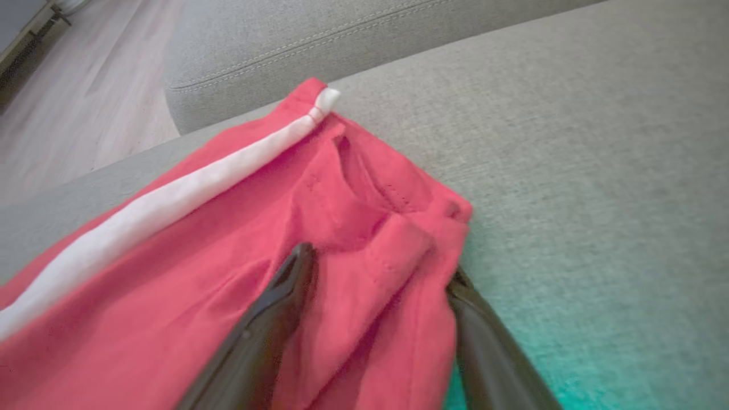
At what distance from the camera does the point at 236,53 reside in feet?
1.00

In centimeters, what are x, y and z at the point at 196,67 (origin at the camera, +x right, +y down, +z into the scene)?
(-19.4, -18.5, 31.7)

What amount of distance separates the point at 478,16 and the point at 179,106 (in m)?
0.35

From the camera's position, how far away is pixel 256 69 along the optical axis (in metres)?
0.32

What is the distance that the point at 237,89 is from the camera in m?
0.33

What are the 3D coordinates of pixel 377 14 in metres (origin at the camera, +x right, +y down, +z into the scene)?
(0.013, -0.217, 0.280)

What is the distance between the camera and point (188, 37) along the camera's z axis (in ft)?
1.09

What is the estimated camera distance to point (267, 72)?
0.32m

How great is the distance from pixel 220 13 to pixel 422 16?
0.735ft

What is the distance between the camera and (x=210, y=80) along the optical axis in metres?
0.32

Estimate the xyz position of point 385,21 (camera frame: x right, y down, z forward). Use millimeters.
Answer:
(21, -212, 285)

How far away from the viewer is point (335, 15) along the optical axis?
0.919 ft

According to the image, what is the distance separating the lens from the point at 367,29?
0.29 m

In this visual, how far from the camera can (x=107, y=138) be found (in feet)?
3.36
